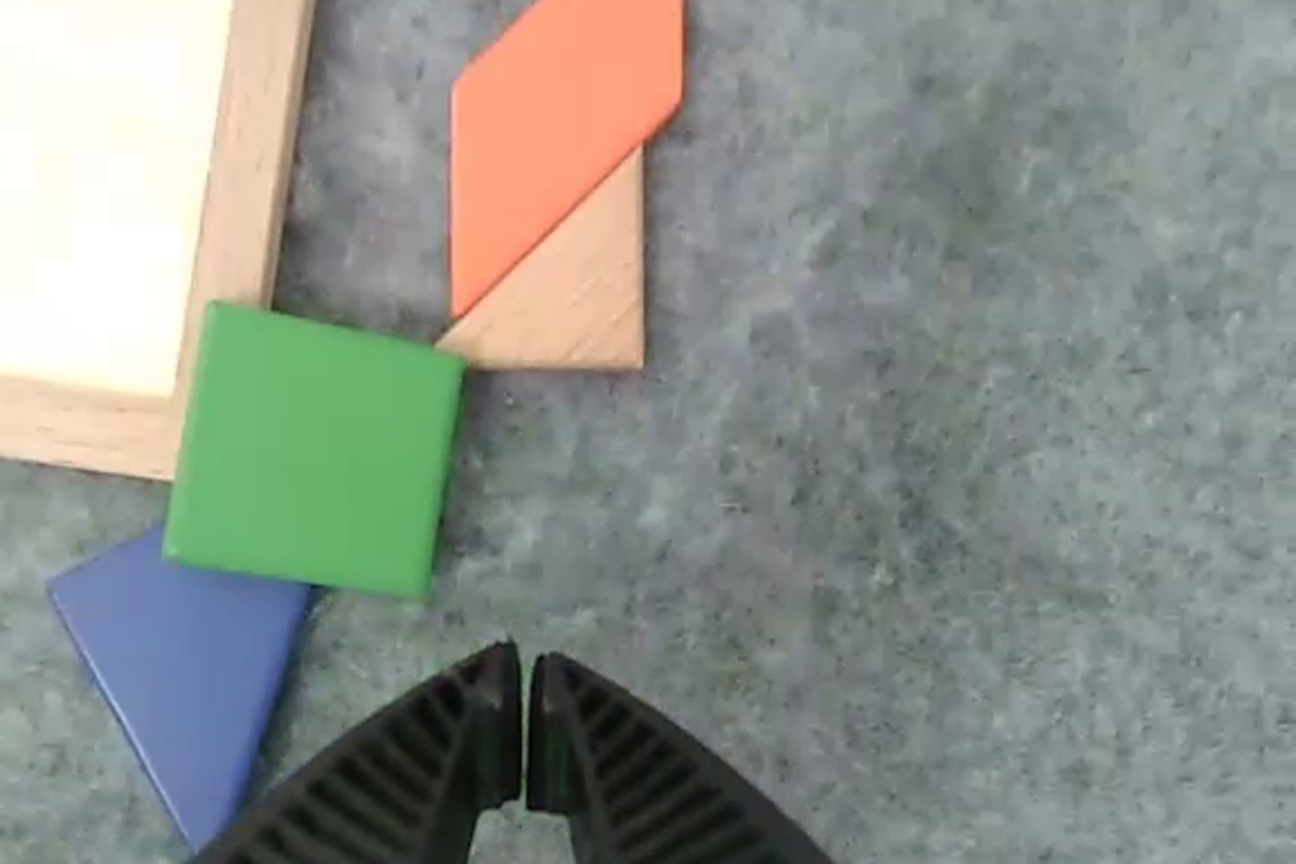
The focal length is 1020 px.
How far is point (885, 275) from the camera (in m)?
0.169
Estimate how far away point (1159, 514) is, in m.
0.177
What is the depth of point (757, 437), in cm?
16.7
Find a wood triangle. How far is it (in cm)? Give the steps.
Pixel: (570, 309)
Edge pixels: (539, 245), (645, 355)
Apparent size = √((645 − 539)² + (355 − 245)²) = 153 px
Physical size ≈ 2.4 cm
Distance from the camera = focal length × physical size ÷ apparent size = 1020 × 2.4 ÷ 153 = 16.0 cm
